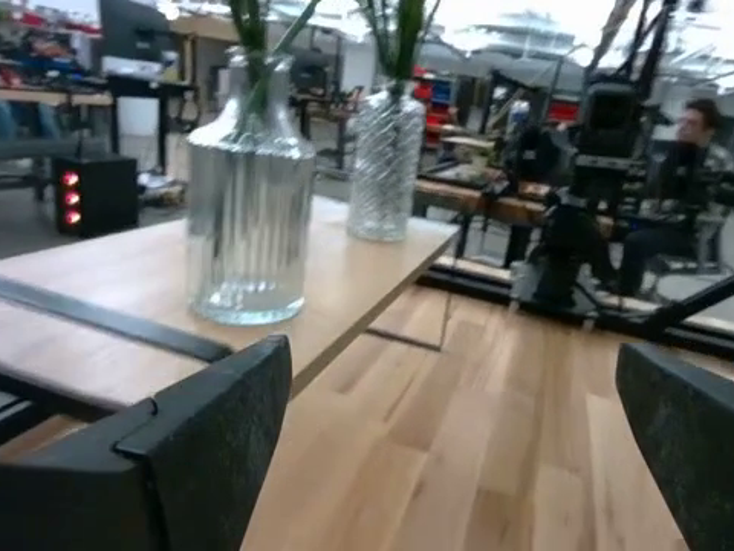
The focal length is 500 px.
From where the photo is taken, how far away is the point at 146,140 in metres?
3.915

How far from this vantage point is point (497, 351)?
23.14 inches

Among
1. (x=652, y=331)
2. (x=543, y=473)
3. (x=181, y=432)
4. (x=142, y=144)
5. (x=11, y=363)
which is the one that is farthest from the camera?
(x=142, y=144)

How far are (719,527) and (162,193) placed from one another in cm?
392.8

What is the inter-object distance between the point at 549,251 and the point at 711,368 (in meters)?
0.259

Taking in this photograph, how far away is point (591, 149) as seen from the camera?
0.530m

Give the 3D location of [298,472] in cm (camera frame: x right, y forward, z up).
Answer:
(-5.0, 37.5, -14.7)

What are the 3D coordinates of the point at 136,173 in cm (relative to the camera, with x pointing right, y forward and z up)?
(-143.8, 327.9, 64.1)

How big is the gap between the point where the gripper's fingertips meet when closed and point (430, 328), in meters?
0.529

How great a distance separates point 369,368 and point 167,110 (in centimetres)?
384.0

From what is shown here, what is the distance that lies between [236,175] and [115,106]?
155.79 inches

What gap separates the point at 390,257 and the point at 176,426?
33.3 cm

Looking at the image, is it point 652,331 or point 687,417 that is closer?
point 687,417

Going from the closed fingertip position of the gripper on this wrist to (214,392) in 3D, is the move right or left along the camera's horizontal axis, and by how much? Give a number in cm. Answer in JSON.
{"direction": "left", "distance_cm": 4.5}

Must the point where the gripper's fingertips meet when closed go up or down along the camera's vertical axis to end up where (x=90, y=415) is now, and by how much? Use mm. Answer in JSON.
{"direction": "down", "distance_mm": 31}

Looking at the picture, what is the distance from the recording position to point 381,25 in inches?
15.57

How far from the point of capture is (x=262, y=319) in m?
0.259

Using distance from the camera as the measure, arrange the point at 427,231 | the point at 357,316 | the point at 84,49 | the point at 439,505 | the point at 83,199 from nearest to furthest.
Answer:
the point at 357,316 → the point at 439,505 → the point at 427,231 → the point at 83,199 → the point at 84,49

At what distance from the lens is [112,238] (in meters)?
0.353

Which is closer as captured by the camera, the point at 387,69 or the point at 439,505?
the point at 439,505

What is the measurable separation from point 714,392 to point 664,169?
0.493 m

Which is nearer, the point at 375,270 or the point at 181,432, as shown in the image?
the point at 181,432

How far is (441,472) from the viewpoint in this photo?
38.5 cm

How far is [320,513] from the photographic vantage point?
0.339 metres

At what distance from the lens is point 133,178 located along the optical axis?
3.278 m

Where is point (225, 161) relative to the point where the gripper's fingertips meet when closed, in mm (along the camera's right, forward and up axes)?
(-83, 120, 71)

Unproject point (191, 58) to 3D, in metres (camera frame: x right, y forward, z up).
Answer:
(-1.291, 3.835, 1.613)
